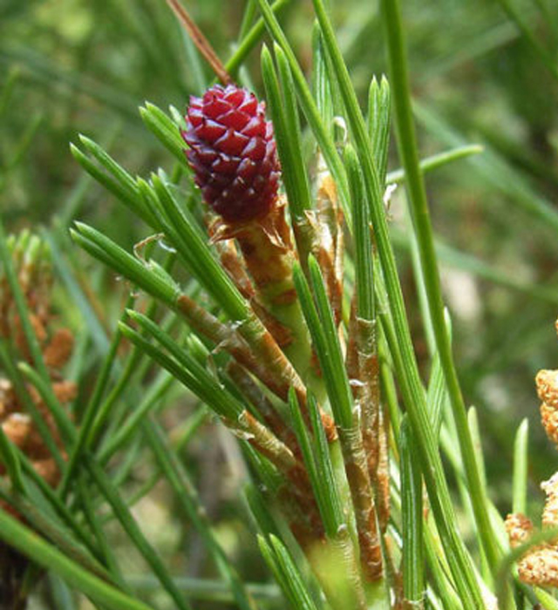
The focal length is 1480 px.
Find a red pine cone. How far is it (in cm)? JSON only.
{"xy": [233, 152], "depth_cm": 11.7}
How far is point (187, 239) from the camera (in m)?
0.111
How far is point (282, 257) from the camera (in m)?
0.123
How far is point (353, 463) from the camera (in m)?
0.121
